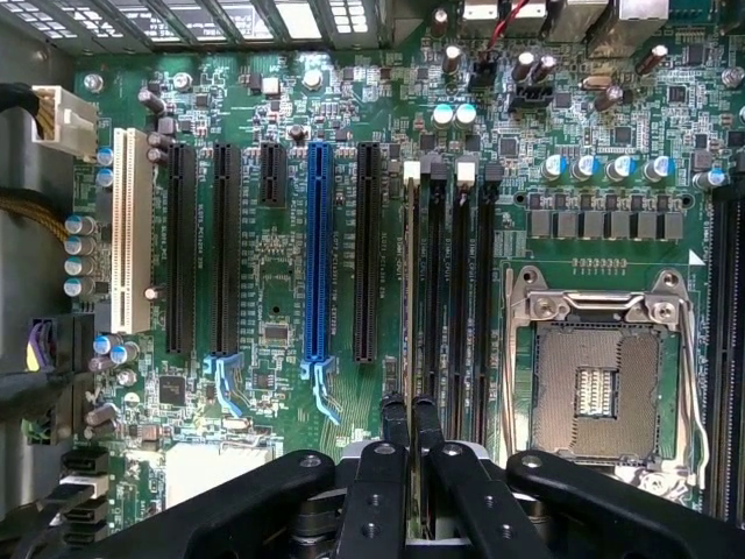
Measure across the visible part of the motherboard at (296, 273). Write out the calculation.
Physical size ≈ 27.3 cm
Opposite edges: (68, 282), (713, 257)
Size in pixels = √((713 - 68)² + (282 - 257)²) = 645 px
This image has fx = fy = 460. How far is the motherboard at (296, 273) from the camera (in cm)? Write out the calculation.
Distance from the camera = focal length × physical size / size in pixels = 460 × 27.3 / 645 = 19.5 cm
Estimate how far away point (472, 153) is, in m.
0.192
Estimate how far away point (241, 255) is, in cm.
20.2
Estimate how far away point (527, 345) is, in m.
0.190
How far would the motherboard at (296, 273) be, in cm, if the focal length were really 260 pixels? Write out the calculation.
Distance from the camera = focal length × physical size / size in pixels = 260 × 27.3 / 645 = 11.0 cm
